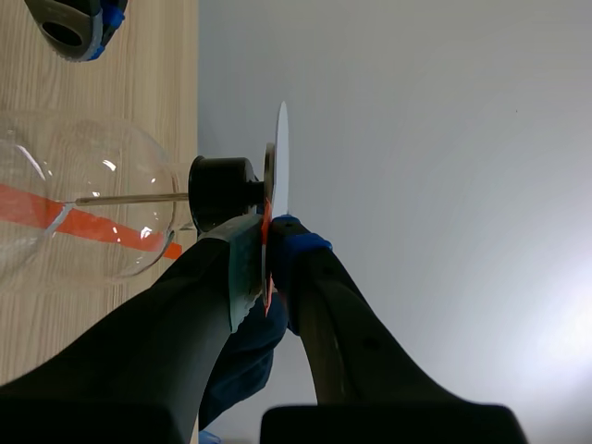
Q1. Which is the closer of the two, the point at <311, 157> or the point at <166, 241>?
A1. the point at <166, 241>

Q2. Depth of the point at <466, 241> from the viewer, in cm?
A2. 120.1cm

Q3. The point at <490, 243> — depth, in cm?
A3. 120.3cm

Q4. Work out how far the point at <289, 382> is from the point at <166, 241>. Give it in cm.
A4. 161.0cm

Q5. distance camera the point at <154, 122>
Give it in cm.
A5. 39.9cm

